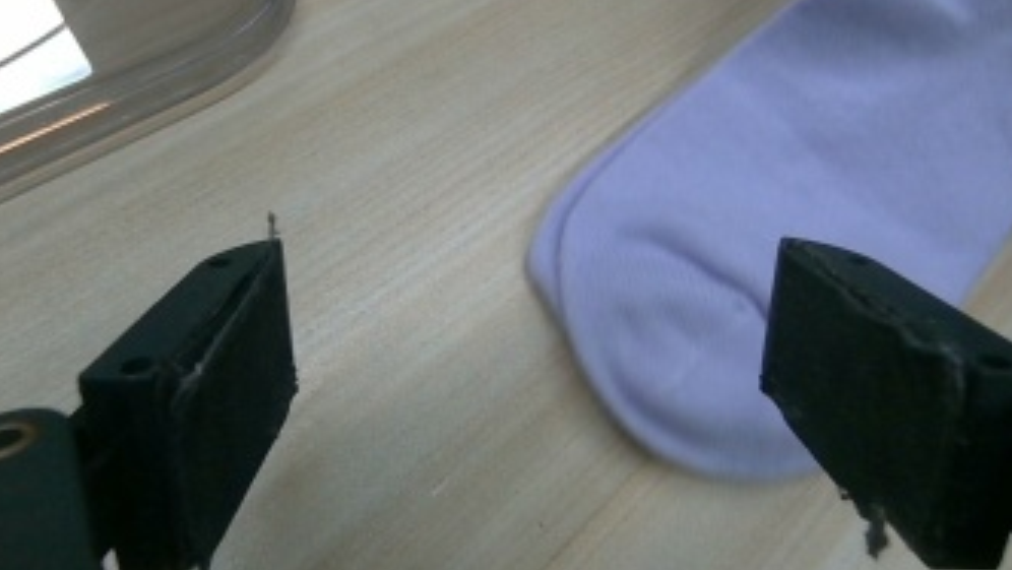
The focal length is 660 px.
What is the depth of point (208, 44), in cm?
15.6
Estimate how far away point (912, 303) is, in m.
0.074
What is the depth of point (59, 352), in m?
0.116
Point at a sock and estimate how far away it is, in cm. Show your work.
Location: (888, 123)
Opposite edges: (756, 34), (987, 264)
Apparent size = sqrt((987 - 756)**2 + (264 - 34)**2) = 326 px
Actual size ~ 8.5 cm
Distance from the camera = focal length * actual size / apparent size = 660 * 8.5 / 326 = 17.2 cm
